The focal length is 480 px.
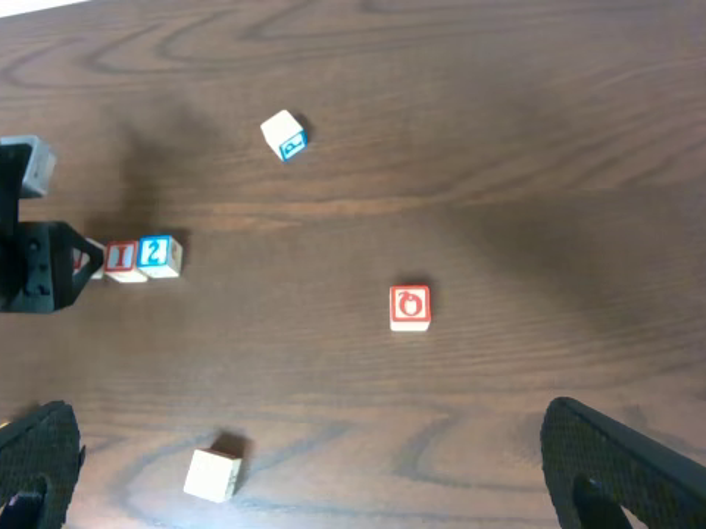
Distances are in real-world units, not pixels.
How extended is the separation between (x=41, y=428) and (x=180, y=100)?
49.1 cm

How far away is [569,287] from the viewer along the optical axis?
16.14 inches

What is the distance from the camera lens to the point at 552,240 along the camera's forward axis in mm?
425

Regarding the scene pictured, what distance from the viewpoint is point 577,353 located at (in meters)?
0.392

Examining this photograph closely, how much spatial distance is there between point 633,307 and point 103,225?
48.1 cm

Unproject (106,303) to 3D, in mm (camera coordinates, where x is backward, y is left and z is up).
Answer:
(-430, 233, -37)

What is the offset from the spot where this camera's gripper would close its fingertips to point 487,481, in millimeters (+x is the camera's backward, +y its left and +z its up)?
(-271, -109, -127)

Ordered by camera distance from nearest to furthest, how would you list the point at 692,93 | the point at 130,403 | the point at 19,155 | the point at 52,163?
the point at 19,155
the point at 52,163
the point at 130,403
the point at 692,93

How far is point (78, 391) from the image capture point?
403 millimetres

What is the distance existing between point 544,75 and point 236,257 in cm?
34.6

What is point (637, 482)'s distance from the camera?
7.1 centimetres

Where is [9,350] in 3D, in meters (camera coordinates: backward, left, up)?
(-0.419, 0.326, -0.082)

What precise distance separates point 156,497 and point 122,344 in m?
0.134

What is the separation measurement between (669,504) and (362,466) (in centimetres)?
33.4

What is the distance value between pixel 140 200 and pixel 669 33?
1.776ft

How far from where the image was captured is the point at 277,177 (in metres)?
0.464

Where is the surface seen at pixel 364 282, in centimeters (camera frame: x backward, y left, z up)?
(-42.2, -0.8, -1.6)

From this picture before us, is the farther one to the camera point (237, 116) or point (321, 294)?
point (237, 116)

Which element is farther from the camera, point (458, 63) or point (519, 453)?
point (458, 63)

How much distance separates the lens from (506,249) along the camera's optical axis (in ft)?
1.392

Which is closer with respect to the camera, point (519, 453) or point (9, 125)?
point (519, 453)

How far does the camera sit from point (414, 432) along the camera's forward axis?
1.244 feet

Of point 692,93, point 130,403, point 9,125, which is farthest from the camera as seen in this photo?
point 9,125

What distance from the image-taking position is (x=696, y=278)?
1.334ft

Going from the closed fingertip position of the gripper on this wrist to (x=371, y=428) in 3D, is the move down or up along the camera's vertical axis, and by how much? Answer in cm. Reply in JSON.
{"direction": "down", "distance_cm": 9.5}

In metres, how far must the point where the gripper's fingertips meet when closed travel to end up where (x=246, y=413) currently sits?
0.319

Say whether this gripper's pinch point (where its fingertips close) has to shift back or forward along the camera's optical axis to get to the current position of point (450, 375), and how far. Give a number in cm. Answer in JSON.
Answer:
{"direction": "forward", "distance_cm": 29.8}
